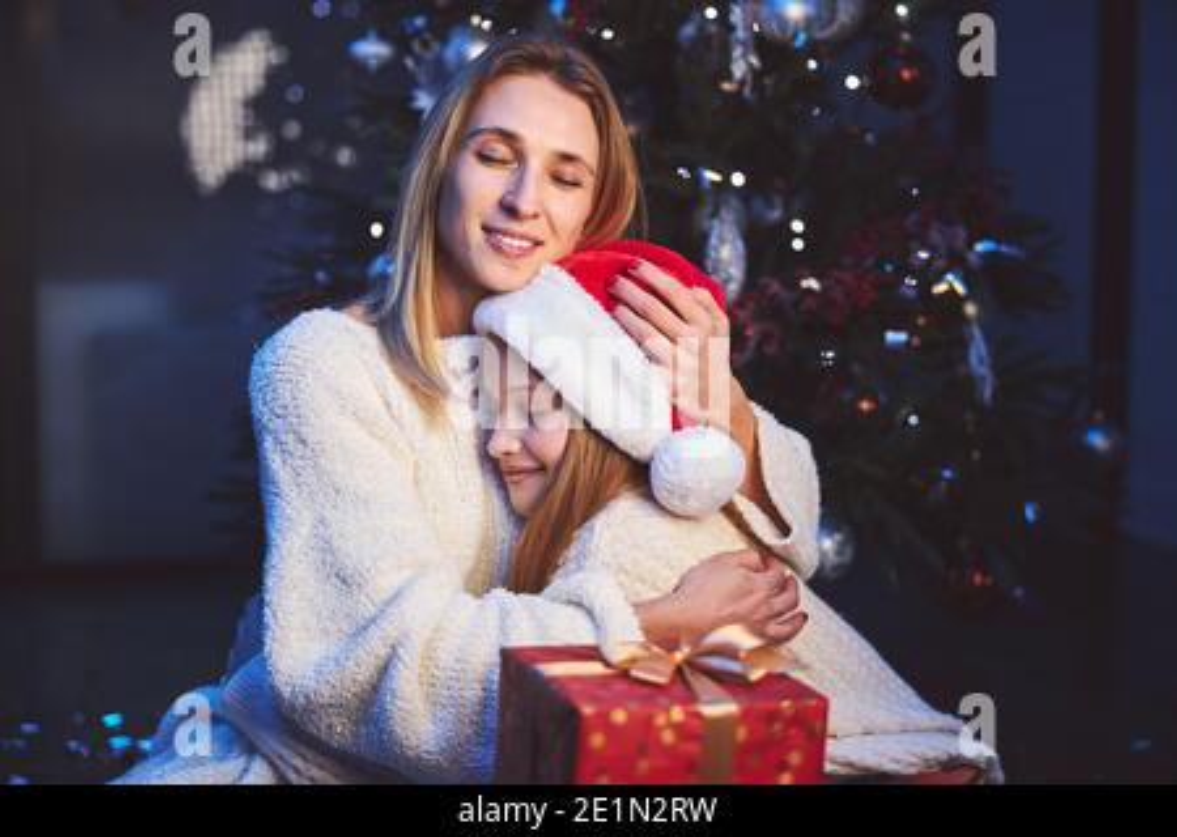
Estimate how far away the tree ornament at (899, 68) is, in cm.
295.3
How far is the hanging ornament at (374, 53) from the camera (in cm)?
329.8
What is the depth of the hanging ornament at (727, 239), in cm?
288.3
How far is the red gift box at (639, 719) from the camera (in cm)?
132.4
